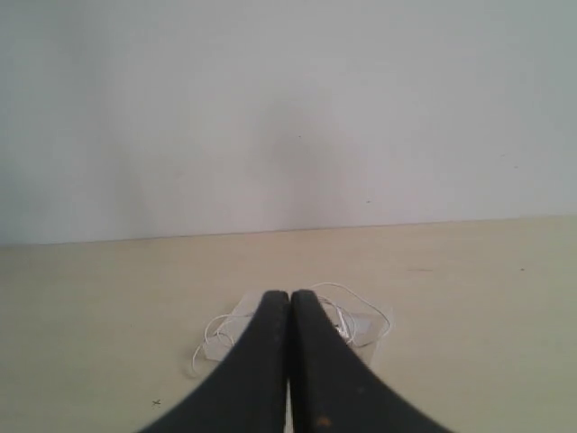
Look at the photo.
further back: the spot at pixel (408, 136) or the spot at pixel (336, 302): the spot at pixel (408, 136)
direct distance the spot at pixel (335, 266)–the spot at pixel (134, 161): 42.5 centimetres
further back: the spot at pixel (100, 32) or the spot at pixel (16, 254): the spot at pixel (16, 254)
